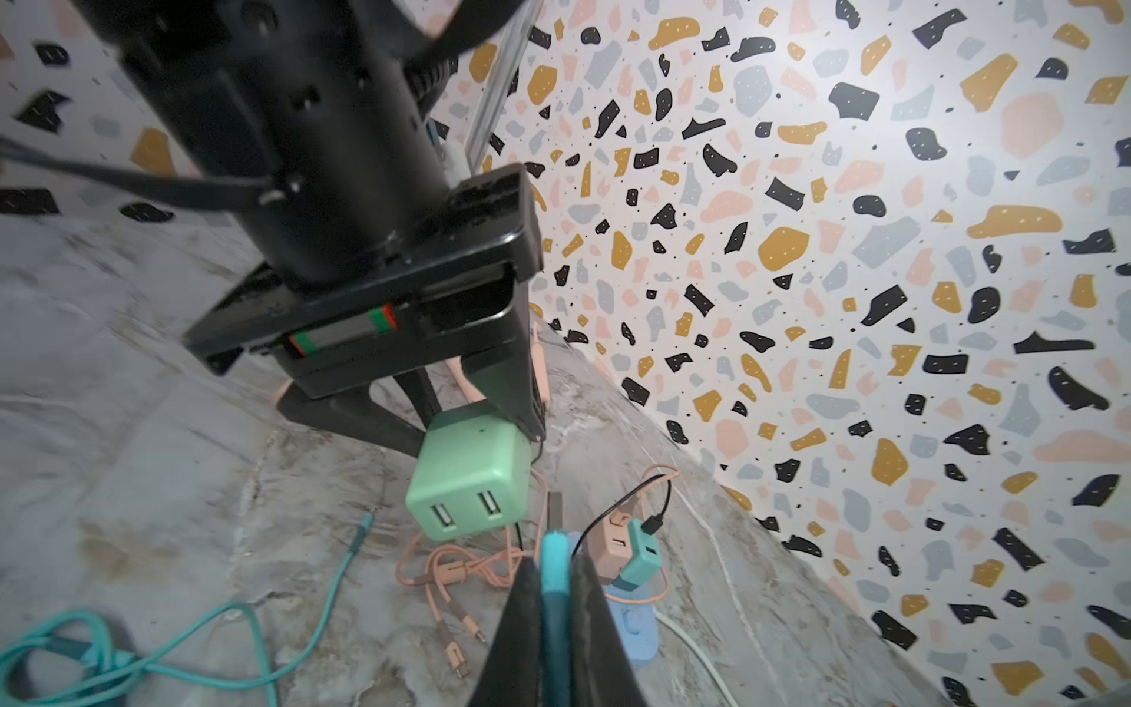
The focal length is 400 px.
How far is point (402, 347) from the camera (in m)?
0.113
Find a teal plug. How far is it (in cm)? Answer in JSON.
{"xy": [645, 563], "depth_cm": 34.5}
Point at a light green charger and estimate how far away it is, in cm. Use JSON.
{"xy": [469, 487], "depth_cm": 13.6}
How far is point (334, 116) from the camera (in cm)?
8.8
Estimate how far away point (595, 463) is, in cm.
53.2
